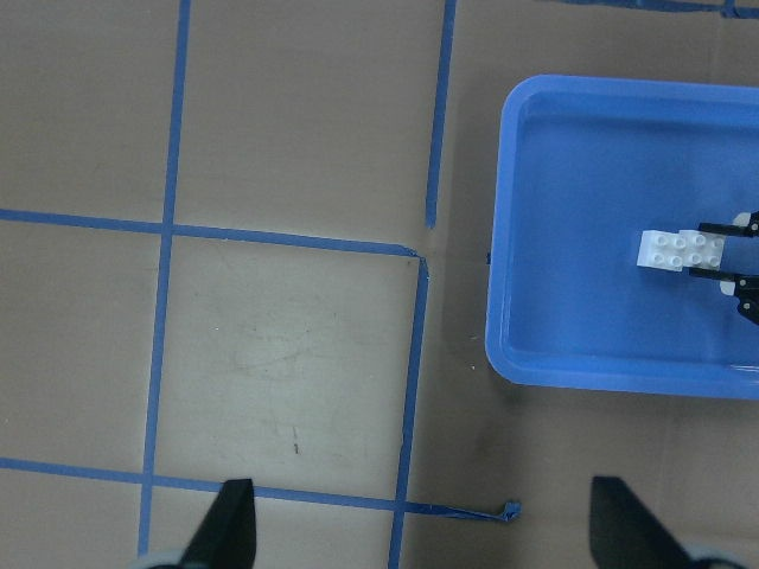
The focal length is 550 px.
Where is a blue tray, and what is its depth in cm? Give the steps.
Pixel: (607, 160)
Opposite edges: (621, 389), (639, 80)
Size in pixels = √((639 - 621)² + (389 - 80)²) = 310 px
Actual size ≈ 26.1 cm
Distance = focal length · actual size / size in pixels = 550 · 26.1 / 310 = 46.3 cm
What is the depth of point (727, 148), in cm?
48.8
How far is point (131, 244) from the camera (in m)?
0.51
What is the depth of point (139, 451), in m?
0.52
